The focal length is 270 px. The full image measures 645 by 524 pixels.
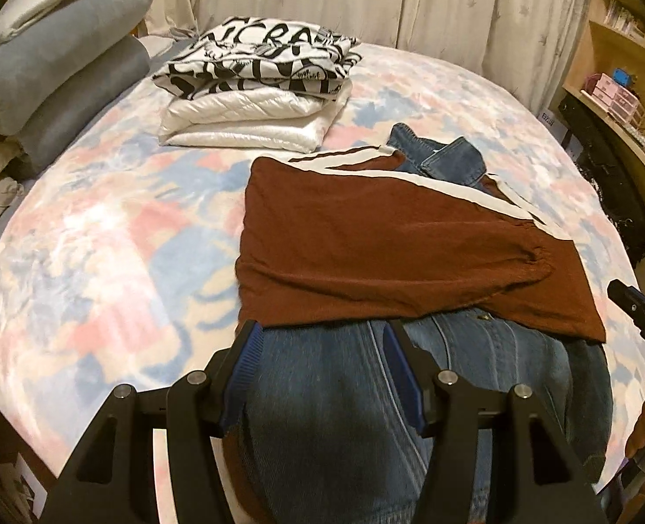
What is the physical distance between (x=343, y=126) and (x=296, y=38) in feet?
0.660

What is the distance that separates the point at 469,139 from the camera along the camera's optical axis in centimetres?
51.5

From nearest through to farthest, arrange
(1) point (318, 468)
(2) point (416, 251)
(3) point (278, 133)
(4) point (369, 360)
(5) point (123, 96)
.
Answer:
(1) point (318, 468), (4) point (369, 360), (2) point (416, 251), (3) point (278, 133), (5) point (123, 96)

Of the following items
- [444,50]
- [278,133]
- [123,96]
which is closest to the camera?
[278,133]

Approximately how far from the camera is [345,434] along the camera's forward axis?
6.30 inches

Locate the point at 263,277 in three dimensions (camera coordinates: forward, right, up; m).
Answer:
(0.240, -0.053, -0.014)

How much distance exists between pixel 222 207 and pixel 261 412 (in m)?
0.238

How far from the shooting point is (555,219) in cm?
41.7

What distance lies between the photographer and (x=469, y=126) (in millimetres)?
565

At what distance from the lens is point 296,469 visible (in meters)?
0.137

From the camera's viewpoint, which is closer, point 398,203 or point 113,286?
point 113,286

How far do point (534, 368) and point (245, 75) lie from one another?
507 mm

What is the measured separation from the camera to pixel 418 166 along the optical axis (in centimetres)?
38.9

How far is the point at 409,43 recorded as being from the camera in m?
1.016

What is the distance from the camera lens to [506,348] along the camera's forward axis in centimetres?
20.1

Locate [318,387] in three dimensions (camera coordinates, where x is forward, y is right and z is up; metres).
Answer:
(0.184, -0.003, -0.091)

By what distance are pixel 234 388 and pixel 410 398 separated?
5.6 centimetres

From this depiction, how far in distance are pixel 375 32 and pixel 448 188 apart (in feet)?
4.081

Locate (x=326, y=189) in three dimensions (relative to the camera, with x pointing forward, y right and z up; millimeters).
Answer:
(319, 4, 87)

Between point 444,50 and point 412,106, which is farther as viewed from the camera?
point 444,50

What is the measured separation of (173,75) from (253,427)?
0.465 metres

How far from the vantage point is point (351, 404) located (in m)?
0.177

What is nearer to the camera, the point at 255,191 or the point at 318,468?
the point at 318,468
